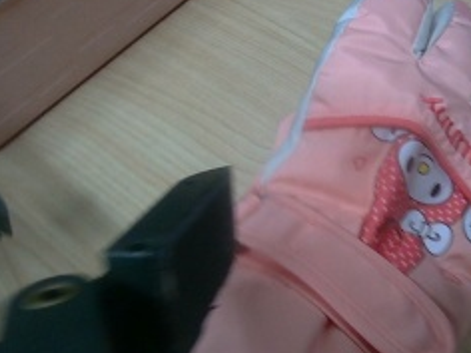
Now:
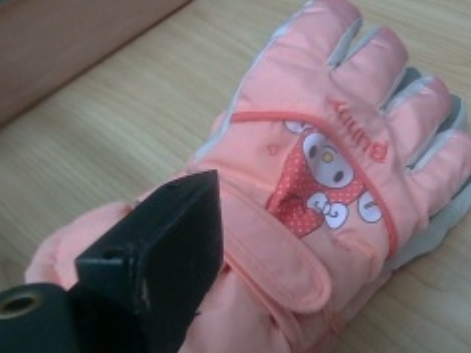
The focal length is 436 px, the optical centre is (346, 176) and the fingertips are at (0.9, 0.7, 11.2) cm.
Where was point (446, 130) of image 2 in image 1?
out of view
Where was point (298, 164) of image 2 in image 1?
[395, 181]
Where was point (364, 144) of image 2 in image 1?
[463, 149]
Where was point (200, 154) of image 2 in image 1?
[269, 170]
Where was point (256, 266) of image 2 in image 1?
[365, 319]
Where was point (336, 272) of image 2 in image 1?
[453, 315]
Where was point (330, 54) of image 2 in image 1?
[414, 40]
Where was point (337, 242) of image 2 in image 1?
[444, 273]
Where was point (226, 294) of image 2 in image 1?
out of view
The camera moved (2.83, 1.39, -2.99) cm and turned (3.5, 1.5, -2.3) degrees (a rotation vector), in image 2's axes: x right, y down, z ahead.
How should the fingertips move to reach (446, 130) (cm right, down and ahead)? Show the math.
Same point in image 1: out of view, so can't triangulate
Depth by eye ≈ 22.4 cm
Right of the camera = (x − centre x) × depth ÷ focal length = (446 − 346) × 22.4 ÷ 436 = 5.1 cm
Down from the camera = (y − centre y) × depth ÷ focal length = (130 − 176) × 22.4 ÷ 436 = -2.4 cm
From the fingertips = (right, down, depth) − fingertips = (5.1, -2.4, 22.4) − (0.9, 0.7, 11.2) = (4.2, -3.1, 11.2) cm
Between the fingers? no
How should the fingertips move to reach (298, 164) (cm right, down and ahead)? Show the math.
Same point in image 1: (395, 181)
Lens distortion: small
With the camera's turn undone = (395, 181) rotated by (-3.5, -1.5, 2.3) degrees = (383, 209)
Disparity in x = 383 − 298 = 85 px
Pixels from centre = 383 − 346 = 37 px
Depth = (focal length × move right − pixels from centre × move ahead) ÷ disparity = (436 × 2.83 − 37 × (-2.99)) ÷ 85 = (1233.88 − (-110.63)) ÷ 85 = 1344.51 ÷ 85 = 15.8 cm
Right of the camera = (x − centre x) × depth ÷ focal length = (298 − 346) × 15.8 ÷ 436 = -1.7 cm
Down from the camera = (y − centre y) × depth ÷ focal length = (164 − 176) × 15.8 ÷ 436 = -0.4 cm
From the fingertips = (right, down, depth) − fingertips = (-1.7, -0.4, 15.8) − (0.9, 0.7, 11.2) = (-2.6, -1.1, 4.6) cm
Between the fingers? no
